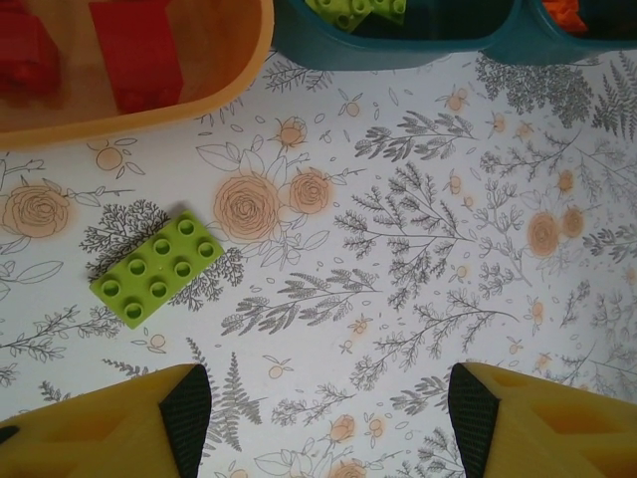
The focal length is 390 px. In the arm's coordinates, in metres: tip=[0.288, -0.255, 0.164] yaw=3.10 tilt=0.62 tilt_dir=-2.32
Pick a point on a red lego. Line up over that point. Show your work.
Red lego: at (133, 29)
Where the gripper would land: (221, 301)
Error right in the picture ≈ -0.046 m
Error up in the picture ≈ 0.132 m
Picture right, in the arm's axes = (cos(yaw), sin(yaw)) = (cos(3.10), sin(3.10)) = (-0.999, 0.042)
Picture up, in the arm's axes = (-sin(yaw), cos(yaw)) = (-0.042, -0.999)
Move = error right × picture right + error up × picture up = -0.046 × (-0.999, 0.042) + 0.132 × (-0.042, -0.999) = (0.040, -0.134) m
Goal = tip + move = (0.288, -0.255) + (0.040, -0.134) = (0.328, -0.389) m
Distance to move = √(0.040² + (-0.134)²) = 0.140 m
Lined up to begin with (within 0.02 m)? 0.140 ≥ 0.02, so no
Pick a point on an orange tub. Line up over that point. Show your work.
Orange tub: at (222, 35)
Where the gripper would land: (221, 301)
Error right in the picture ≈ -0.002 m
Error up in the picture ≈ 0.147 m
Picture right, in the arm's axes = (cos(yaw), sin(yaw)) = (cos(3.10), sin(3.10)) = (-0.999, 0.042)
Picture up, in the arm's axes = (-sin(yaw), cos(yaw)) = (-0.042, -0.999)
Move = error right × picture right + error up × picture up = -0.002 × (-0.999, 0.042) + 0.147 × (-0.042, -0.999) = (-0.004, -0.147) m
Goal = tip + move = (0.288, -0.255) + (-0.004, -0.147) = (0.284, -0.402) m
Distance to move = √((-0.004)² + (-0.147)²) = 0.147 m
Lined up to begin with (within 0.02 m)? 0.147 ≥ 0.02, so no
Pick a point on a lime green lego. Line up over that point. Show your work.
Lime green lego: at (160, 268)
Where the gripper would land: (221, 301)
Error right in the picture ≈ -0.034 m
Error up in the picture ≈ 0.022 m
Picture right, in the arm's axes = (cos(yaw), sin(yaw)) = (cos(3.10), sin(3.10)) = (-0.999, 0.042)
Picture up, in the arm's axes = (-sin(yaw), cos(yaw)) = (-0.042, -0.999)
Move = error right × picture right + error up × picture up = -0.034 × (-0.999, 0.042) + 0.022 × (-0.042, -0.999) = (0.033, -0.023) m
Goal = tip + move = (0.288, -0.255) + (0.033, -0.023) = (0.321, -0.278) m
Distance to move = √(0.033² + (-0.023)²) = 0.040 m
Lined up to begin with (within 0.02 m)? 0.040 ≥ 0.02, so no
